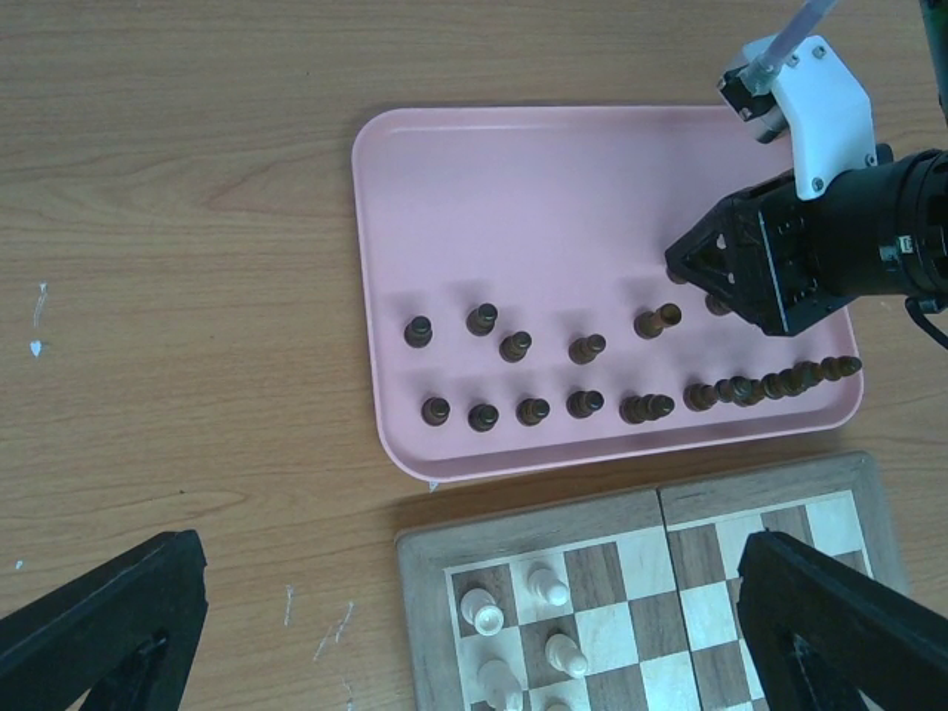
How far must you still advance to be level with the board at (646, 559)?
1. 20 inches
2. 36 inches
3. 6 inches
4. 11 inches
3. 6 inches
How far must you still advance to be level with the pawn at (565, 655)?
1. 5 inches
2. 10 inches
3. 22 inches
4. 46 inches
1. 5 inches
How far must you still advance to be level with the pink tray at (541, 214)?
1. 22 inches
2. 3 inches
3. 6 inches
4. 11 inches
4. 11 inches
Test item: indicate whether the pawn at (565, 655) is located left or right of the gripper.
1. right
2. left
1. right
Give the horizontal offset in the image from the fingertips to the board at (646, 559).
1. 4 inches right
2. 4 inches left
1. 4 inches right
Is the closest approach of the TCP's axis to the pink tray within 0.85 inches?
1. No
2. Yes
1. No
Please tell me if, in the camera image, the end effector must shift up or down to be aimed at the pawn at (565, 655).
1. down
2. up
1. down
